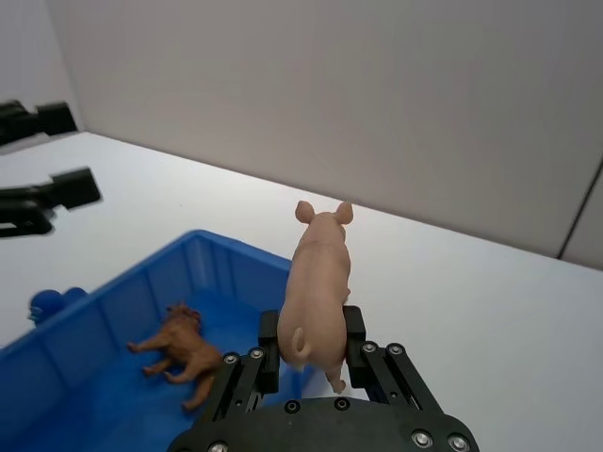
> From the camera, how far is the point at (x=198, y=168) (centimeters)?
67.5 cm
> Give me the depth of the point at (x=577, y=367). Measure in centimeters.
32.2 cm
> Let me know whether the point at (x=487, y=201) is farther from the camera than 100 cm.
no
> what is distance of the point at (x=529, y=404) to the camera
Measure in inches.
11.6 in
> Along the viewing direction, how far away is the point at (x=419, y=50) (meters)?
0.434 m
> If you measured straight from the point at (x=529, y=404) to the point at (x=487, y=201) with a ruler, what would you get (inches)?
10.1 in
